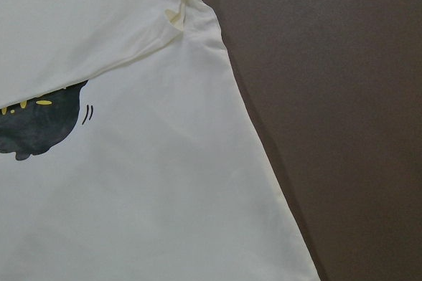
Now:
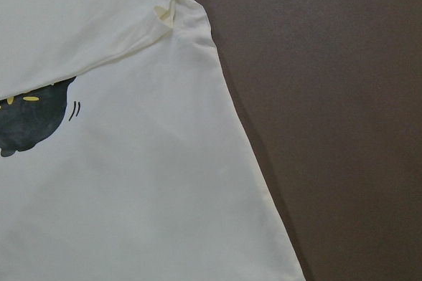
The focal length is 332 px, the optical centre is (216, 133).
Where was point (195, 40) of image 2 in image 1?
[206, 43]
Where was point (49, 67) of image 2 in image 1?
[61, 71]
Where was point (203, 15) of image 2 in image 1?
[213, 17]
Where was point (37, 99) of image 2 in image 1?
[50, 103]
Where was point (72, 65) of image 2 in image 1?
[83, 69]
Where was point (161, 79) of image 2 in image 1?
[172, 82]
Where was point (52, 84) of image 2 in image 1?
[64, 88]
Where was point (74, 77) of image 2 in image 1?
[86, 81]
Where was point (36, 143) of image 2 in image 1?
[51, 147]
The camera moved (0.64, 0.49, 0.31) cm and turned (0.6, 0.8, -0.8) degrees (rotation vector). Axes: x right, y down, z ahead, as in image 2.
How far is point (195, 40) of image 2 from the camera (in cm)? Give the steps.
In image 1: (206, 43)
Lens distortion: small
With the camera's turn undone = (206, 43) rotated by (-0.6, -0.8, 0.8) degrees = (203, 47)
Parallax in x = 203 - 195 = 8 px, too small to triangulate
Depth ≈ 31.4 cm
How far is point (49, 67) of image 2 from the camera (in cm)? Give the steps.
In image 1: (61, 71)
Lens distortion: small
With the camera's turn undone = (61, 71) rotated by (-0.6, -0.8, 0.8) degrees = (56, 72)
Parallax in x = 56 - 49 = 7 px, too small to triangulate
Depth ≈ 36.5 cm
